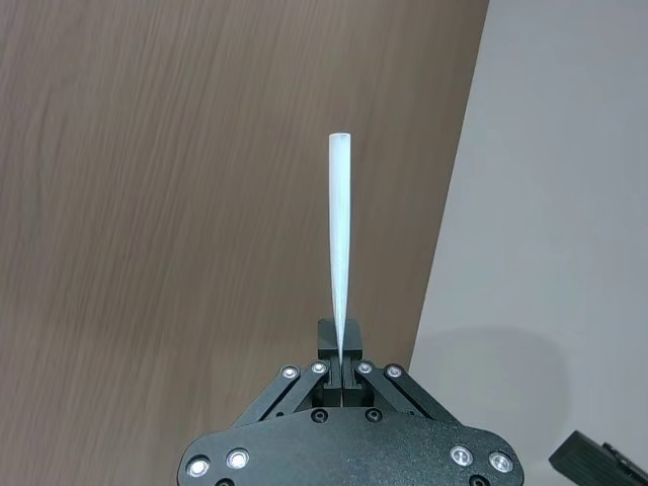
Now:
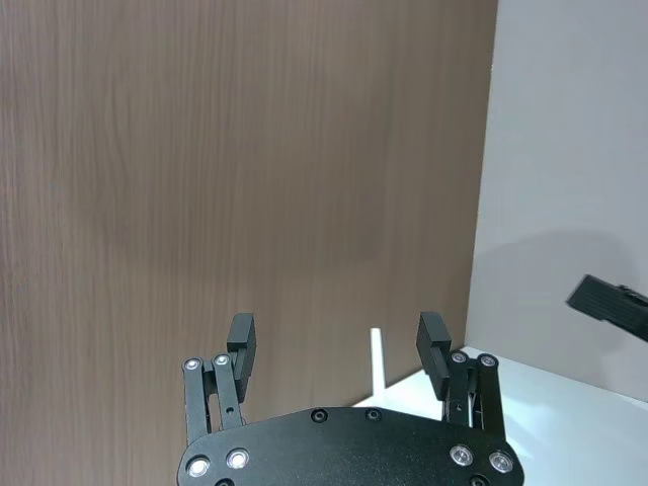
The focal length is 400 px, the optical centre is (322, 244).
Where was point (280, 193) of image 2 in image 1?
[225, 252]
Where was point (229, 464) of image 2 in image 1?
on the gripper
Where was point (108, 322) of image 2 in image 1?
out of view
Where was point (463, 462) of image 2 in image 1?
on the gripper
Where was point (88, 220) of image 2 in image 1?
out of view
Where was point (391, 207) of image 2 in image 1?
hidden
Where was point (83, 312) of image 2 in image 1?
out of view
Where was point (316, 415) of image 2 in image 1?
on the gripper
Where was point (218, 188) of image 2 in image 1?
[153, 238]
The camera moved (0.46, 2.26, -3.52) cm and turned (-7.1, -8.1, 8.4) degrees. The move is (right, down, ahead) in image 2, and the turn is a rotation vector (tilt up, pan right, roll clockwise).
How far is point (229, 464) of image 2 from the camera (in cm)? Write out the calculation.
Same point in image 1: it moves with the camera, so can't triangulate
Estimated depth: about 11.8 cm
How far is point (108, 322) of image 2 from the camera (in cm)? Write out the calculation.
Same point in image 1: out of view, so can't triangulate
Estimated depth: about 30.5 cm
